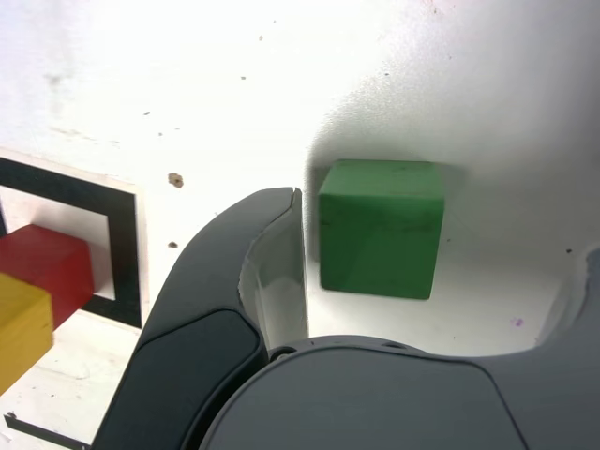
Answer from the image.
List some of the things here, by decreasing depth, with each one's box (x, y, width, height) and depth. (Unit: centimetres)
red cube: [0, 225, 94, 104], 19.2 cm
yellow cube: [0, 274, 53, 121], 16.7 cm
green cube: [319, 160, 125, 139], 12.0 cm

